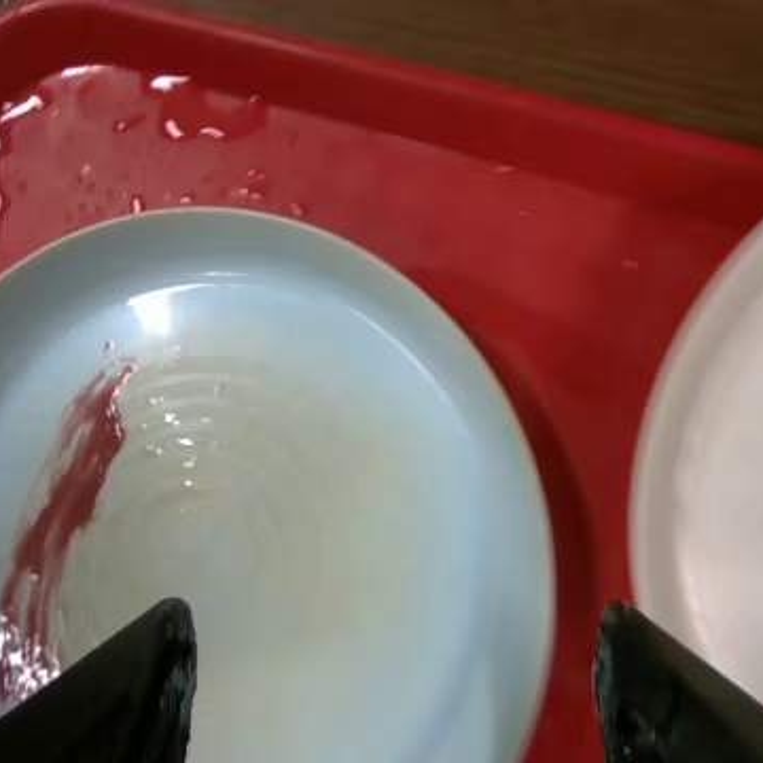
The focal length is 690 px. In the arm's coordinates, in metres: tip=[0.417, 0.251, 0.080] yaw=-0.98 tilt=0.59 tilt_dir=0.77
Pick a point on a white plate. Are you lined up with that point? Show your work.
White plate: pixel (318, 501)
Going straight down, the gripper lands at: (433, 563)
Offset right in the image ~ -0.030 m
Offset up in the image ~ 0.016 m
Image right, in the arm's axes = (cos(yaw), sin(yaw)) = (cos(-0.98), sin(-0.98)) = (0.557, -0.830)
Image up, in the arm's axes = (-sin(yaw), cos(yaw)) = (0.830, 0.557)
Move = offset right * image right + offset up * image up = -0.030 * (0.557, -0.830) + 0.016 * (0.830, 0.557) = (-0.003, 0.034) m
Target = tip + move = (0.417, 0.251) + (-0.003, 0.034) = (0.414, 0.285) m
Distance to move = sqrt((-0.003)**2 + 0.034**2) = 0.034 m
Lined up (within 0.02 m)? 0.034 >= 0.02, so no
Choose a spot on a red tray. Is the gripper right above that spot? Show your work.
Red tray: pixel (562, 213)
Going straight down, the gripper lands at: (433, 563)
Offset right in the image ~ 0.034 m
Offset up in the image ~ 0.093 m
Image right, in the arm's axes = (cos(yaw), sin(yaw)) = (cos(-0.98), sin(-0.98)) = (0.557, -0.830)
Image up, in the arm's axes = (-sin(yaw), cos(yaw)) = (0.830, 0.557)
Move = offset right * image right + offset up * image up = 0.034 * (0.557, -0.830) + 0.093 * (0.830, 0.557) = (0.096, 0.024) m
Target = tip + move = (0.417, 0.251) + (0.096, 0.024) = (0.513, 0.275) m
Distance to move = sqrt(0.096**2 + 0.024**2) = 0.099 m
Lined up (within 0.02 m)? 0.099 >= 0.02, so no
